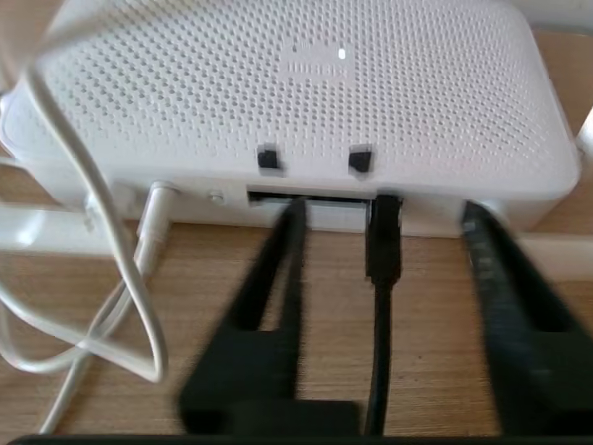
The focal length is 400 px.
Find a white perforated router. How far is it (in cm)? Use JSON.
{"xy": [193, 82], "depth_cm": 13.3}
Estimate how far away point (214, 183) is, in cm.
12.4
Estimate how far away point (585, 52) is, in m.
0.252
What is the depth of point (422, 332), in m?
0.148
